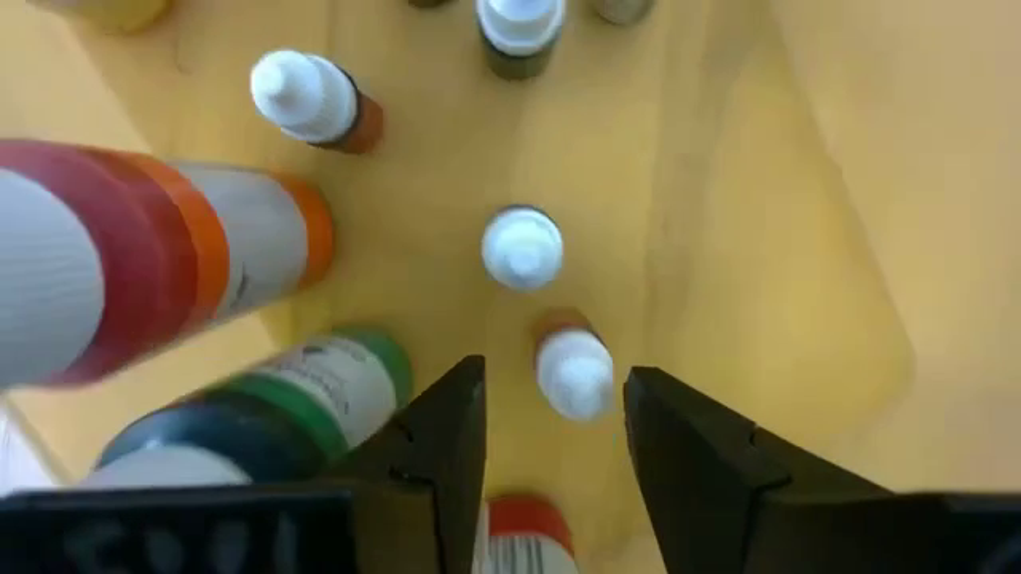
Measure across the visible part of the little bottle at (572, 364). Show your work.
Real size ~ 1.7 cm
Opposite edges: (536, 366), (611, 363)
Size in the image = sqrt((611 - 536)**2 + (366 - 363)**2) = 75 px
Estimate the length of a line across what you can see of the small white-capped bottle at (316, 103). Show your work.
Real size ~ 1.7 cm
Opposite edges: (298, 140), (335, 65)
Size in the image = sqrt((335 - 298)**2 + (140 - 65)**2) = 84 px
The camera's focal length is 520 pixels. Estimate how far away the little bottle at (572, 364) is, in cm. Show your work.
Distance from the camera = focal length * real size / size in the image = 520 * 1.7 / 75 = 11.8 cm
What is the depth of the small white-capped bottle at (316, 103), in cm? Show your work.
Distance from the camera = focal length * real size / size in the image = 520 * 1.7 / 84 = 10.5 cm
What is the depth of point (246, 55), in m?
0.14
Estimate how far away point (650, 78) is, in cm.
14.1
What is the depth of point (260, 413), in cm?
7.9
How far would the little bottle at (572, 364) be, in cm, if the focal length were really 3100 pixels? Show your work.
Distance from the camera = focal length * real size / size in the image = 3100 * 1.7 / 75 = 70.3 cm
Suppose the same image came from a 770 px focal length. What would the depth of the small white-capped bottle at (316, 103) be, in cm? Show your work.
Distance from the camera = focal length * real size / size in the image = 770 * 1.7 / 84 = 15.6 cm
